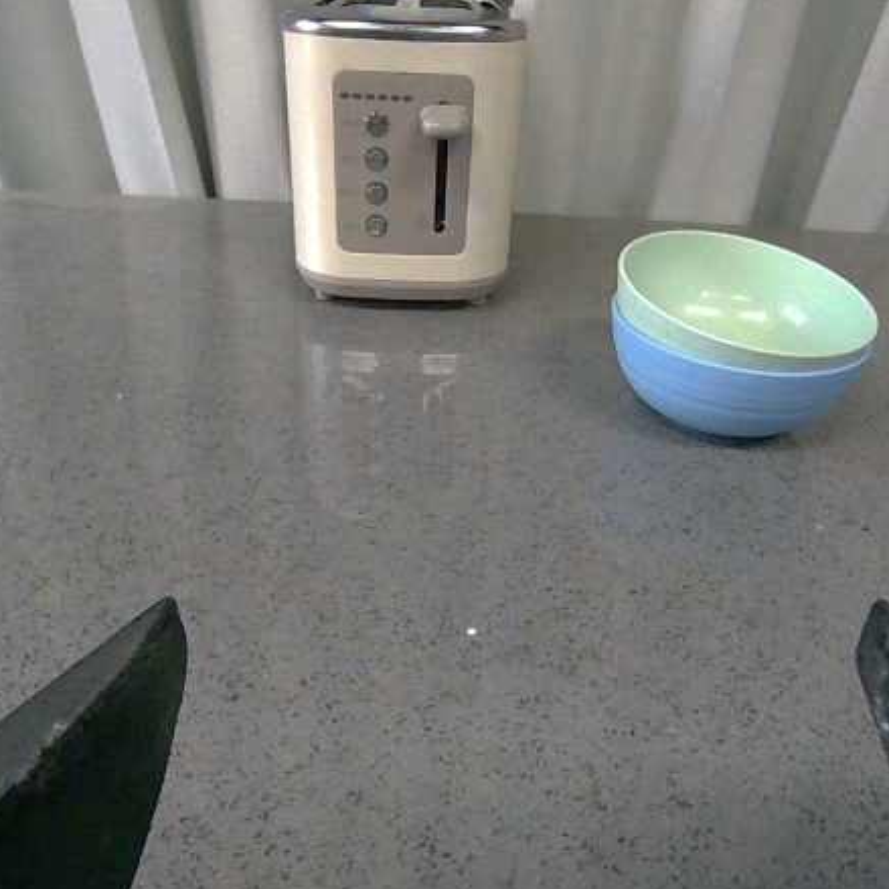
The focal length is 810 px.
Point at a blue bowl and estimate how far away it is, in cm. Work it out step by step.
Location: (734, 401)
Endpoints: (618, 358), (836, 400)
Span in the image = √((836 − 618)² + (400 − 358)²) = 222 px
Physical span ≈ 11.1 cm
Distance from the camera = focal length × physical span / span in the image = 810 × 11.1 / 222 = 40.5 cm
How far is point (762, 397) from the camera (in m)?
0.389
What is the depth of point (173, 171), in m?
0.761
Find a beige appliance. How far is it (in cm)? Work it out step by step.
Location: (406, 84)
Endpoints: (289, 143), (514, 148)
Span in the image = √((514 − 289)² + (148 − 143)²) = 225 px
Physical span ≈ 14.2 cm
Distance from the camera = focal length × physical span / span in the image = 810 × 14.2 / 225 = 51.1 cm
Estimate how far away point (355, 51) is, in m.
0.471
